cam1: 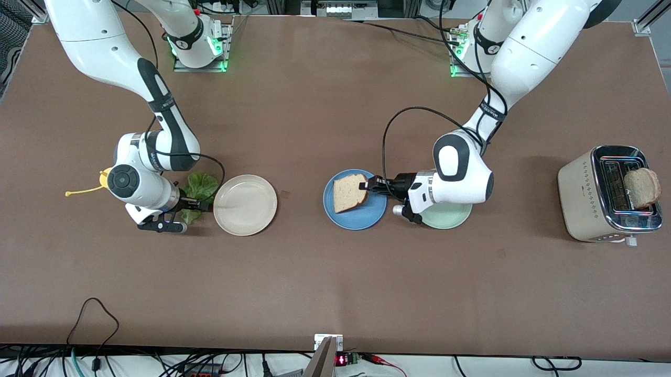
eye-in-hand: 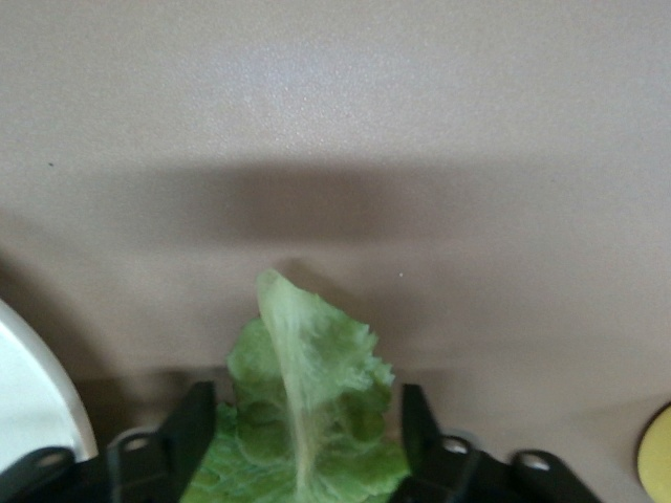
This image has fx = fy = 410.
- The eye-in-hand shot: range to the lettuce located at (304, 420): 14.0 centimetres.
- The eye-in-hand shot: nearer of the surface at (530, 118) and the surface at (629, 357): The surface at (530, 118).
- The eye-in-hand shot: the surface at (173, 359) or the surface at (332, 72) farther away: The surface at (173, 359).
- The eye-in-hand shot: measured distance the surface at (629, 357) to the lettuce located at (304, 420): 13.3 centimetres.
